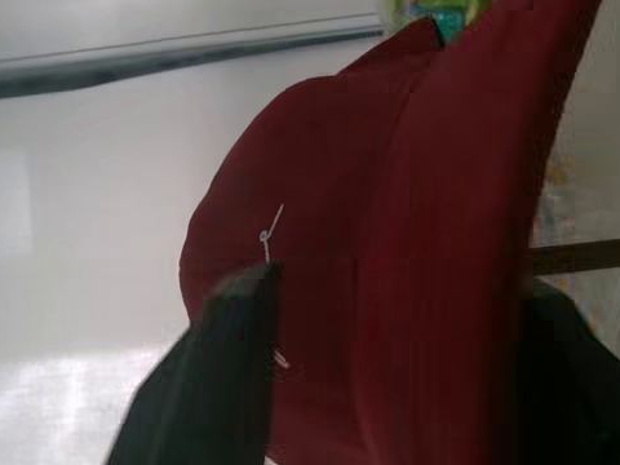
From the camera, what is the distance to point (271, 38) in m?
0.94

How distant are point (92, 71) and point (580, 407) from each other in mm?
999

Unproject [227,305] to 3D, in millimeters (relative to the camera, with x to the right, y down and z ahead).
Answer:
(-12, 11, 76)

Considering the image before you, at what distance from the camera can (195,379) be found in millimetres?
64

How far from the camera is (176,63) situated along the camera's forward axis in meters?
0.92

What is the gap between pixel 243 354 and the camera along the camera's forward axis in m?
0.07

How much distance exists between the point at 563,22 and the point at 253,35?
3.079 feet

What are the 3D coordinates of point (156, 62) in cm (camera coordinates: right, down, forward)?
(-27.3, -30.4, 92.2)

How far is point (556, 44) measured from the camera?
6.6cm

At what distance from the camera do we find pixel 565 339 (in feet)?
0.22

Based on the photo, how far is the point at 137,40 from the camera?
0.94 meters

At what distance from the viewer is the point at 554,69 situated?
6.5 centimetres

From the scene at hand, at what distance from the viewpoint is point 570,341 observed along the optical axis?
0.07 meters

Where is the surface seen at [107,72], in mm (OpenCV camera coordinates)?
(-358, -284, 917)
